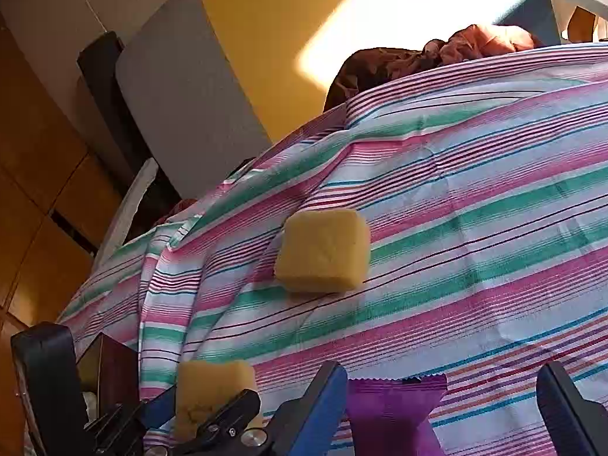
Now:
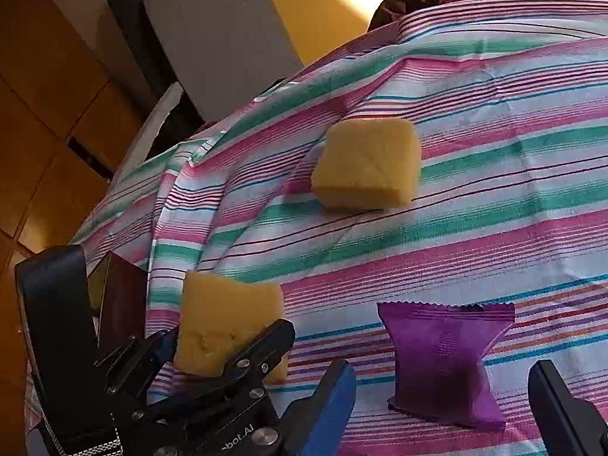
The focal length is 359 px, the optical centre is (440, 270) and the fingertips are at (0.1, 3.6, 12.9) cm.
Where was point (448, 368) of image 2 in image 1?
[393, 433]
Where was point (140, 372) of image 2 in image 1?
[126, 436]
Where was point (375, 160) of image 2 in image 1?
[326, 251]
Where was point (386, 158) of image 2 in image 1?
[336, 250]
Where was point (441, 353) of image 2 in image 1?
[387, 421]
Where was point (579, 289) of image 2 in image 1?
[515, 351]
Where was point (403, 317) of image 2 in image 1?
[354, 392]
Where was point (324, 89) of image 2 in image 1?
[282, 178]
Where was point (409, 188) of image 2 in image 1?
[359, 273]
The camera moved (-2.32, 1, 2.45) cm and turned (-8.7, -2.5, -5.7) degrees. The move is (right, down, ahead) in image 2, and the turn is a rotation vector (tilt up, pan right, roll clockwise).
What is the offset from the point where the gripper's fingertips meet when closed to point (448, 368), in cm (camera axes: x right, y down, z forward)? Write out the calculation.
In image 1: (393, 433)
Lens distortion: too large to triangulate
Depth: about 13.4 cm
Right of the camera = (x - centre x) * depth / focal length = (448 - 440) * 13.4 / 359 = 0.3 cm
Down from the camera = (y - centre y) * depth / focal length = (368 - 270) * 13.4 / 359 = 3.7 cm
Offset = (right, down, depth) - fingertips = (0.3, 3.7, 13.4) - (0.1, 3.6, 12.9) = (0.2, 0.1, 0.5) cm
Between the fingers? yes
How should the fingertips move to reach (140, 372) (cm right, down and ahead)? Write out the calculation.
In image 1: (126, 436)
Lens distortion: too large to triangulate
Depth: about 14.4 cm
Right of the camera: about -17.1 cm
Down from the camera: about 5.8 cm
Offset = (right, down, depth) - fingertips = (-17.1, 5.8, 14.4) - (0.1, 3.6, 12.9) = (-17.2, 2.2, 1.5) cm
Between the fingers? no
